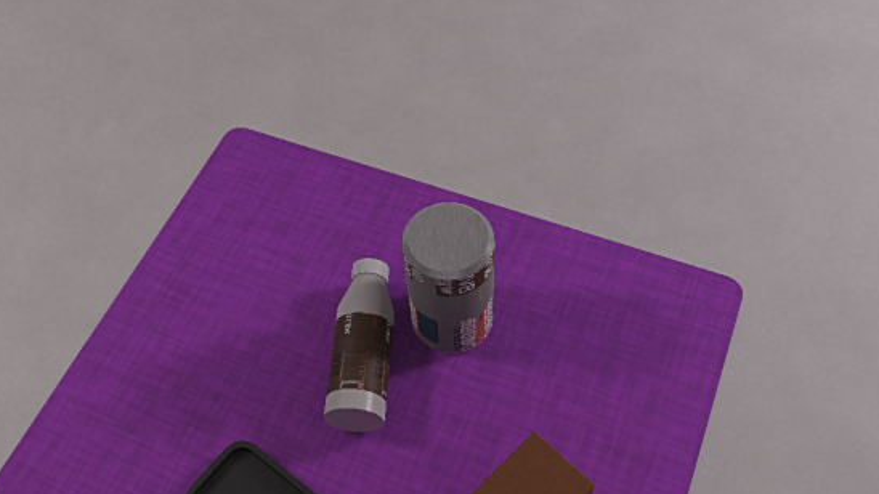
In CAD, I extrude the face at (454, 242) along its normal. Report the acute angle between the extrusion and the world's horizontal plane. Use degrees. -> 90
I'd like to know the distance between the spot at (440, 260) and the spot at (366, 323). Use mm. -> 97
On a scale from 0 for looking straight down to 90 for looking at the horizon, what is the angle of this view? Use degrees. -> 33
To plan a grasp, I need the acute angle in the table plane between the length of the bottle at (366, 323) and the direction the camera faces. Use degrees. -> 6
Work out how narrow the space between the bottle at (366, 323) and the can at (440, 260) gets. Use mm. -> 13
